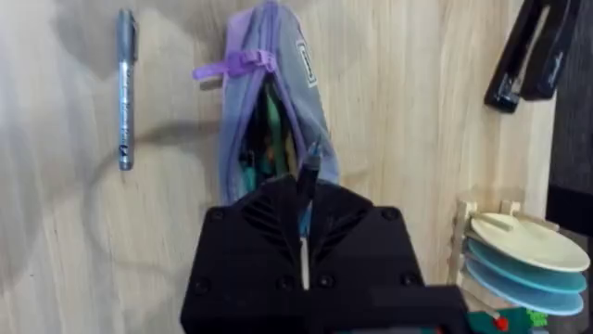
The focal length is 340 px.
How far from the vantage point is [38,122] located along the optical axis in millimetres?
300

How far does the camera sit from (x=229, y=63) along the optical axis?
0.25m

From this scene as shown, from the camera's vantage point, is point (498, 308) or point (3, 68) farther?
point (498, 308)

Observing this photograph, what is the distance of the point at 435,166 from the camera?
16.27 inches

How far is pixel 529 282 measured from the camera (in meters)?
0.34

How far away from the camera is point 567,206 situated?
125.2 centimetres

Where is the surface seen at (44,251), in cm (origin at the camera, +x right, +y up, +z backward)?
(-24.0, -8.4, -31.7)

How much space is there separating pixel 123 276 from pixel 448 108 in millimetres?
402

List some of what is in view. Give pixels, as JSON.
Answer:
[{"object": "bag", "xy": [274, 102]}, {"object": "thin dark pen", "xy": [311, 167]}]

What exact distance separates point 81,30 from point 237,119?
0.17 m

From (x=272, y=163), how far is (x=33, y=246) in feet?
0.77

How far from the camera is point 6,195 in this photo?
0.30 metres

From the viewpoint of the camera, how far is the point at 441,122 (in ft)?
1.33

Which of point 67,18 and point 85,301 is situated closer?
point 67,18

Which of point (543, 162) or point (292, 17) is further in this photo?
point (543, 162)

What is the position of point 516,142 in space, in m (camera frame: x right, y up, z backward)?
(0.280, 0.026, -0.439)

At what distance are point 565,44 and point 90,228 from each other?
52.2 centimetres

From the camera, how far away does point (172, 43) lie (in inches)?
12.49
